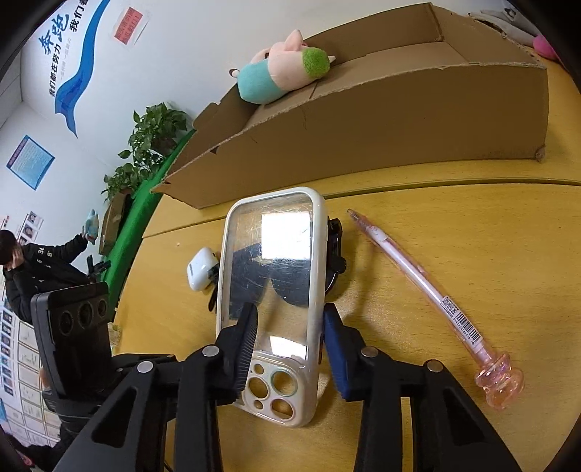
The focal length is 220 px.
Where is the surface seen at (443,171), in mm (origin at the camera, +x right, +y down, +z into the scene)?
(112, -57, 124)

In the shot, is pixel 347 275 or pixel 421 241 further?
pixel 347 275

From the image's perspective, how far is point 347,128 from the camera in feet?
0.418

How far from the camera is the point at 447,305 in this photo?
0.087 m

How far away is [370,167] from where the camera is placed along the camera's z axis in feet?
0.528

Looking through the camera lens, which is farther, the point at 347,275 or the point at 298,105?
the point at 347,275

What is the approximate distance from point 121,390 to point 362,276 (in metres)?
0.139

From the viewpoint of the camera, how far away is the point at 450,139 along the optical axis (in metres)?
0.104

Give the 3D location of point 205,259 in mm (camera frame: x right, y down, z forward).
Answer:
(-85, 9, 223)

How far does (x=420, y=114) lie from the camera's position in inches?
3.82

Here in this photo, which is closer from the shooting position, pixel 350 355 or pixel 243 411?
pixel 350 355

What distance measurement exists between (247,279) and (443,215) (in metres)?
0.133

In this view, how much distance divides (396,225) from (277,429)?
160 mm

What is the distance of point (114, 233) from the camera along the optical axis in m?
1.089

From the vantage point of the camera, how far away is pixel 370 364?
70 mm

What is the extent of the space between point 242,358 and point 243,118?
455 mm

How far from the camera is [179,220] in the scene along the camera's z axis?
382 mm

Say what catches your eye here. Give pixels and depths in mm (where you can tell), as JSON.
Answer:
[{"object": "potted plant", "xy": [145, 145], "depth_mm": 898}, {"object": "person", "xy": [25, 268]}, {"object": "plush toy", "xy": [283, 72], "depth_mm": 287}, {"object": "pink pen", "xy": [429, 290], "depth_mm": 97}, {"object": "cardboard box", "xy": [381, 119], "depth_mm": 111}, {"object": "case", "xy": [276, 268], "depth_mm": 130}]
